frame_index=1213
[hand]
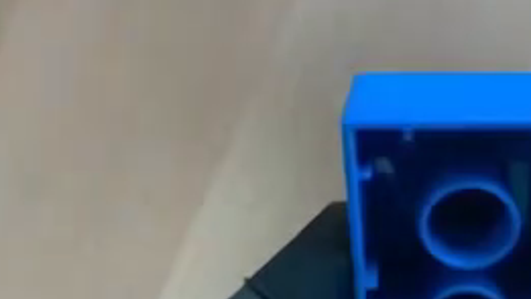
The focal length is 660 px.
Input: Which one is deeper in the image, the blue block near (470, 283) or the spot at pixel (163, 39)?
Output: That would be the spot at pixel (163, 39).
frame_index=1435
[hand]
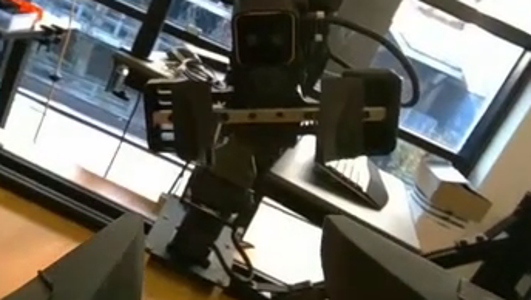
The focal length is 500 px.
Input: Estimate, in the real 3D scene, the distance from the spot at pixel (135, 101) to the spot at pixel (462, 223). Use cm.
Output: That's roughly 266.9 cm.
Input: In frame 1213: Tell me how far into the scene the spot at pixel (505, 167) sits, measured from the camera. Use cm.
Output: Estimated at 8.1 cm.
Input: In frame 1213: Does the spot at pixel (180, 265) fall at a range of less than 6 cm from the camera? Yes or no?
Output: No
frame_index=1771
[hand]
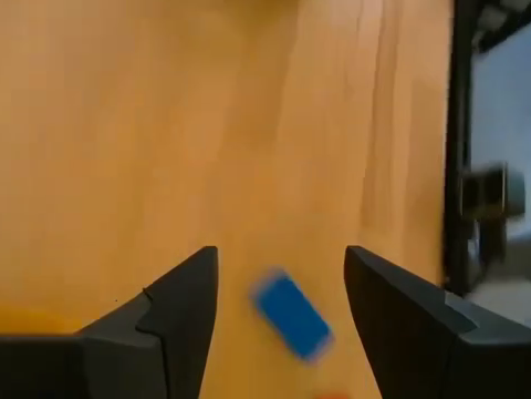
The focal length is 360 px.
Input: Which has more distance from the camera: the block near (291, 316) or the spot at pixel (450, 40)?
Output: The spot at pixel (450, 40) is further.
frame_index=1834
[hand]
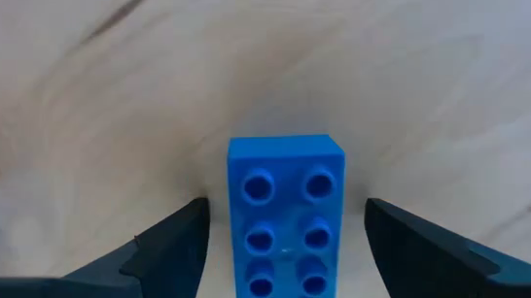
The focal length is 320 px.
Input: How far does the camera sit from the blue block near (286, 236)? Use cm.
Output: Its depth is about 9.1 cm.
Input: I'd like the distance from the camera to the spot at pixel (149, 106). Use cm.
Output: Its depth is about 10.0 cm.
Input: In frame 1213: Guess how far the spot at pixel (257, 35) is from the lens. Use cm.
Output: It's about 12.7 cm away.
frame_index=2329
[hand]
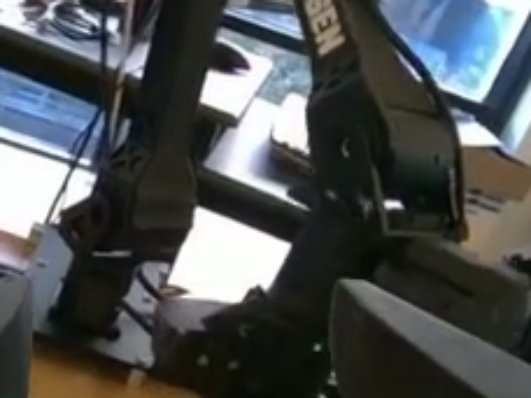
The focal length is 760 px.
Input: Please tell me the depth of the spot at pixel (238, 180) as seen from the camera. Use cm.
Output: The spot at pixel (238, 180) sits about 103.0 cm away.
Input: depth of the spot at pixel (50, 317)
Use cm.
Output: Estimated at 62.0 cm.
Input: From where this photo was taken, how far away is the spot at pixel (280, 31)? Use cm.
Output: The depth is 336.9 cm.
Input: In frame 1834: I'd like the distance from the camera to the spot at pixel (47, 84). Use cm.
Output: It's roughly 9.4 cm from the lens.
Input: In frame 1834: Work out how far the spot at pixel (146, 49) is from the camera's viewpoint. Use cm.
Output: Its depth is about 9.4 cm.
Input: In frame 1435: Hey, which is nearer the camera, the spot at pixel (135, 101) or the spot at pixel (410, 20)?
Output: That's the spot at pixel (135, 101).
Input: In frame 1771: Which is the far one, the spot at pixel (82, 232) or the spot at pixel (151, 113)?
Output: Farther: the spot at pixel (151, 113)
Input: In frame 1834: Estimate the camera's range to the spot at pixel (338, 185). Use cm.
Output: Estimated at 8.8 cm.
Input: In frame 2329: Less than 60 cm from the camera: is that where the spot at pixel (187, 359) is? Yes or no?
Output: Yes
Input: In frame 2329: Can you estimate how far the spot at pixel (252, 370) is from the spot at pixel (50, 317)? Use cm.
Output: They're about 25.8 cm apart.
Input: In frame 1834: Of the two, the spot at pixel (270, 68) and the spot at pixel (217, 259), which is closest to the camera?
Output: It's the spot at pixel (270, 68).
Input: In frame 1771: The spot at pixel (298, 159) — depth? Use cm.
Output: 33.0 cm from the camera.
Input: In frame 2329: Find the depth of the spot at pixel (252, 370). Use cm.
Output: 43.0 cm.
